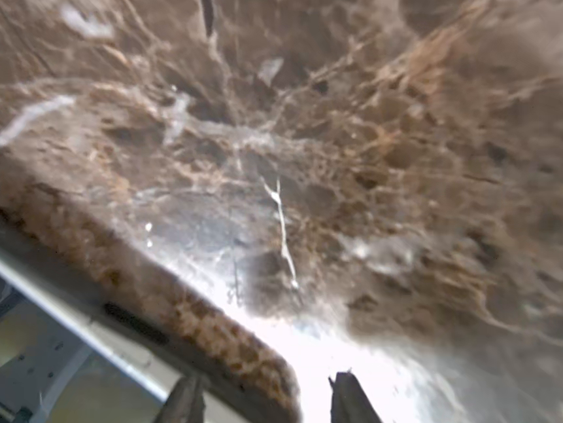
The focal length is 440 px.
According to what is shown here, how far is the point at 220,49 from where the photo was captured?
98 millimetres

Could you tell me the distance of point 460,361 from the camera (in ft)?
0.354

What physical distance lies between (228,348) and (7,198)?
74 mm

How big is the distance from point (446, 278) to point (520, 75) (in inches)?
1.72

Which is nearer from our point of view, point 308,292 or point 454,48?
point 454,48

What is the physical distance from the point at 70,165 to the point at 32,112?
1.7cm

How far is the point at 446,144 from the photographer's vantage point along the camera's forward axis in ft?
0.308

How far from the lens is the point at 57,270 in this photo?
123mm

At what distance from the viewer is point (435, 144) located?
0.094 meters

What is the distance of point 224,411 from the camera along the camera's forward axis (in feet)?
0.367

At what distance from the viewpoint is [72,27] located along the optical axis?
0.104m

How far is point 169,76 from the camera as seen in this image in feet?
0.335

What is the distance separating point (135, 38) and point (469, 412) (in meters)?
0.115

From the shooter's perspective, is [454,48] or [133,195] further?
[133,195]

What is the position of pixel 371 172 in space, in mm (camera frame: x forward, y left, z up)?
(99, -20, 9)

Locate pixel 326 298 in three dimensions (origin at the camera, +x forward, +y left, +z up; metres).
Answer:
(0.111, -0.011, -0.019)

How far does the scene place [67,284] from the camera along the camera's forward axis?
120 mm

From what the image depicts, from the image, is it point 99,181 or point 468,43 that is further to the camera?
point 99,181

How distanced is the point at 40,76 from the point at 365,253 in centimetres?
9.3

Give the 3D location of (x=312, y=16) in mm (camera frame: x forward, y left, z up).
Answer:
(91, -7, 40)
